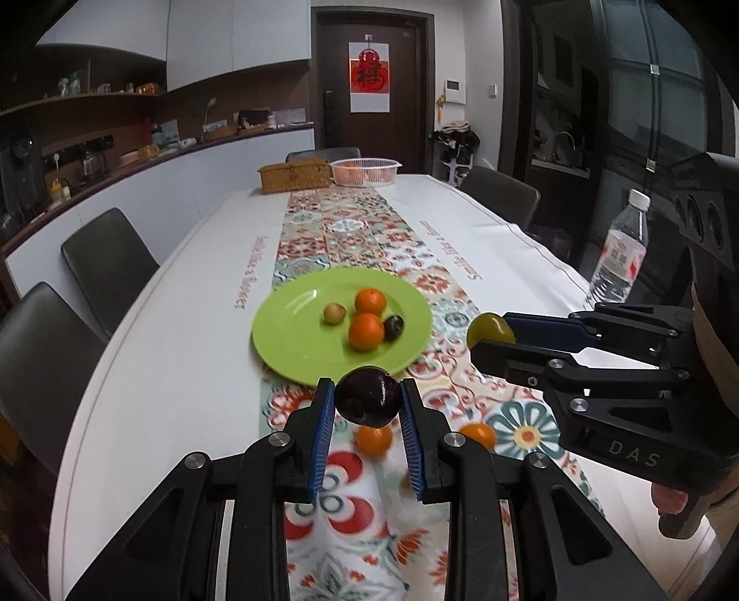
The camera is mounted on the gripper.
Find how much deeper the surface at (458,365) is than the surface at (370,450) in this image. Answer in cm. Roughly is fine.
9
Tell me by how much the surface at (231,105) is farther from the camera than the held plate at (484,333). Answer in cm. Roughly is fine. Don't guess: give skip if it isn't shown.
skip
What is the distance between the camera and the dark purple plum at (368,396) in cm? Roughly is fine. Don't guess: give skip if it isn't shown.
11
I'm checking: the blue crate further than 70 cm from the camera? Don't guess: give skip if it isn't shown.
skip
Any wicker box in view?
Yep
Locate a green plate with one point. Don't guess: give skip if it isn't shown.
(295,333)
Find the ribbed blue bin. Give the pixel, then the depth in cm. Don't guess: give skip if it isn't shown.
skip
